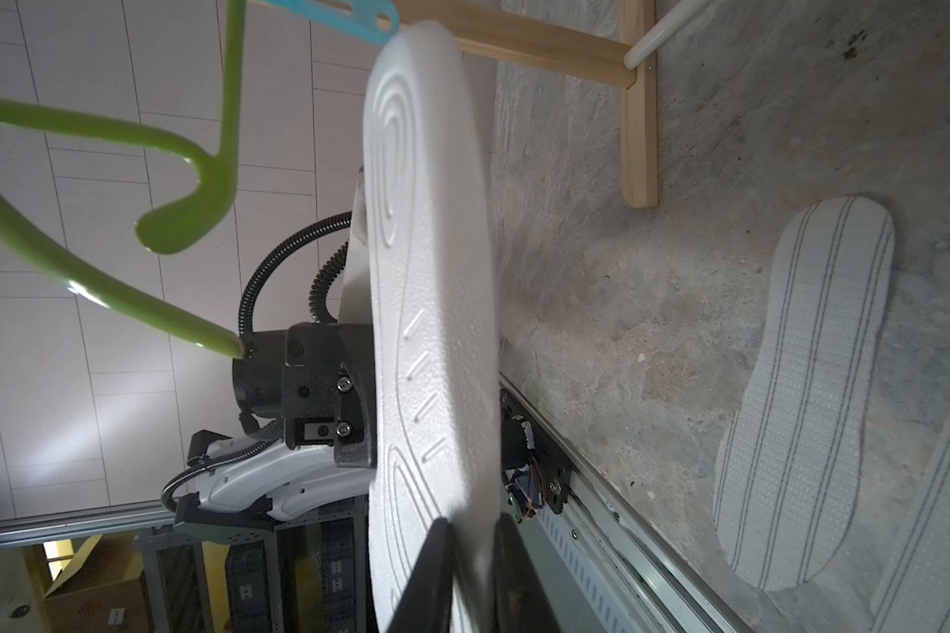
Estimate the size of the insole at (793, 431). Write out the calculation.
Actual size: about 22.0 cm
Opposite edges: (770, 589), (828, 200)
Size in the image = sqrt((828 - 770)^2 + (589 - 200)^2) = 393 px
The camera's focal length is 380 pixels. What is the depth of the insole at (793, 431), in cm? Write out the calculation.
Depth = focal length * actual size / size in the image = 380 * 22.0 / 393 = 21.3 cm
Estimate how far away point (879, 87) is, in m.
0.184
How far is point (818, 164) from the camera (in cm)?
20.8
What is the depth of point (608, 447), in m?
0.385
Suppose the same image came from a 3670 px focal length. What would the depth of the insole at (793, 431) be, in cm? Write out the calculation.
Depth = focal length * actual size / size in the image = 3670 * 22.0 / 393 = 205.4 cm
